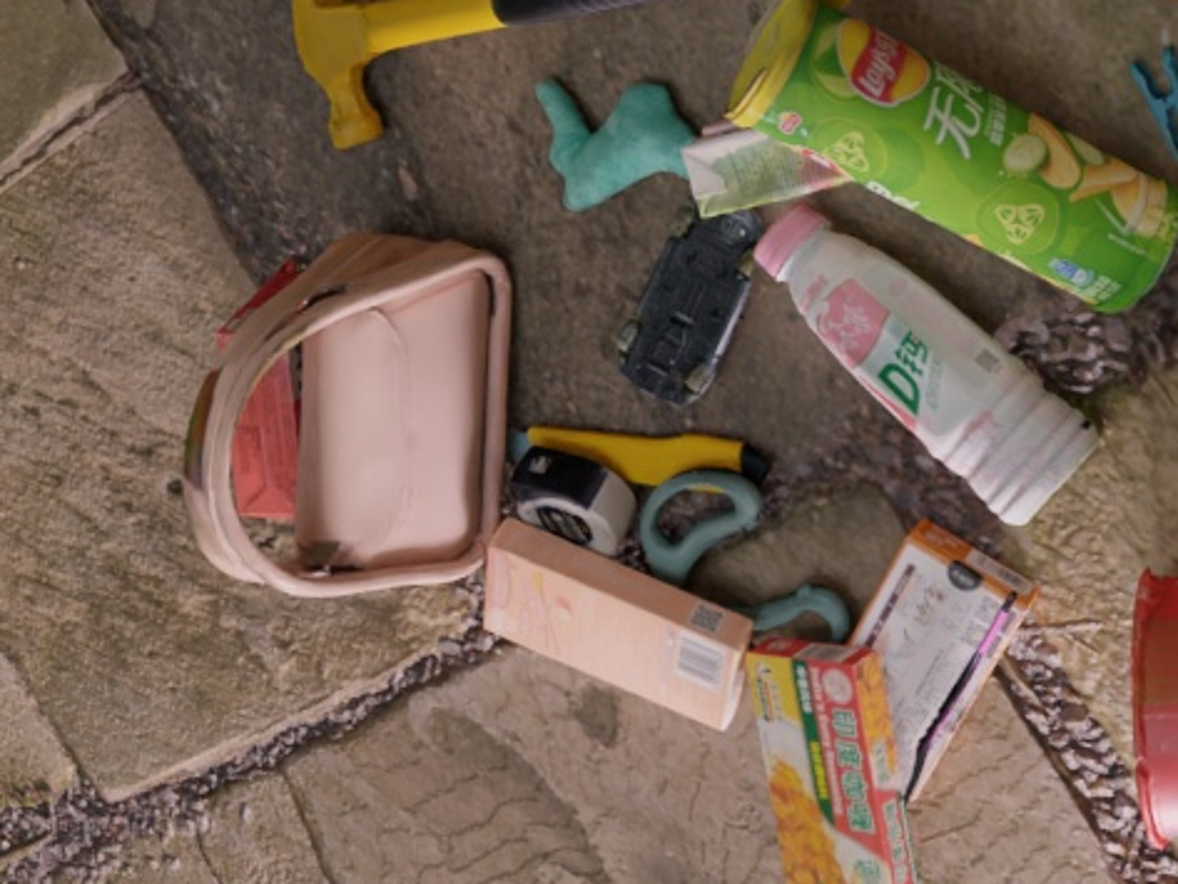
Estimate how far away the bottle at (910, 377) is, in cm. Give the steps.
Edge pixels: (778, 216), (1060, 488)
Real span ~ 20.1 cm
Apparent span = sqrt((1060 - 778)**2 + (488 - 216)**2) = 392 px
Focal length ~ 2290 px
Distance from the camera = focal length * real span / apparent span = 2290 * 20.1 / 392 = 117.4 cm
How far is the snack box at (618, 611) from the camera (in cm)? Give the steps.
Edge pixels: (484, 567), (743, 679)
Real span ~ 16.1 cm
Apparent span = sqrt((743 - 484)**2 + (679 - 567)**2) = 282 px
Distance from the camera = focal length * real span / apparent span = 2290 * 16.1 / 282 = 130.7 cm
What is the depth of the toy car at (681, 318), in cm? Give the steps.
Edge pixels: (752, 208), (662, 402)
Real span ~ 11.5 cm
Apparent span = sqrt((752 - 662)**2 + (402 - 208)**2) = 214 px
Distance from the camera = focal length * real span / apparent span = 2290 * 11.5 / 214 = 123.1 cm
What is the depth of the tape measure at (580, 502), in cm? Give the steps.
Edge pixels: (511, 471), (634, 522)
Real span ~ 7.6 cm
Apparent span = sqrt((634 - 511)**2 + (522 - 471)**2) = 133 px
Distance from the camera = focal length * real span / apparent span = 2290 * 7.6 / 133 = 130.9 cm
